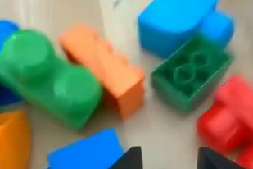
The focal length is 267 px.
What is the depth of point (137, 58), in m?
0.208
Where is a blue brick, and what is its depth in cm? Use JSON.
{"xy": [89, 167], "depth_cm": 13.6}
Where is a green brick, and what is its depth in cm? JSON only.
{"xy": [191, 71], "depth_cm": 17.2}
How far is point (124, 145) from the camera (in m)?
0.175
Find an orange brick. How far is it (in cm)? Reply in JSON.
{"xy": [102, 67], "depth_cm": 16.4}
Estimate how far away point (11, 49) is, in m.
0.139
